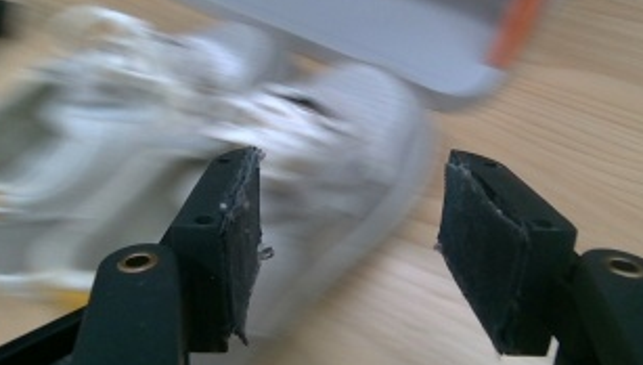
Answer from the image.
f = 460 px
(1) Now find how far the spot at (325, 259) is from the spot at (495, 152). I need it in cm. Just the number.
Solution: 9.6
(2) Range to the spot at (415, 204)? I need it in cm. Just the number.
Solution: 19.6
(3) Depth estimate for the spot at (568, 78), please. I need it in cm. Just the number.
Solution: 23.3
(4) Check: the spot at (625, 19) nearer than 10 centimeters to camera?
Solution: No
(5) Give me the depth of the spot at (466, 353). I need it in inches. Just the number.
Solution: 6.3
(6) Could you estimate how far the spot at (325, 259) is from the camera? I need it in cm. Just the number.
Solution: 17.3
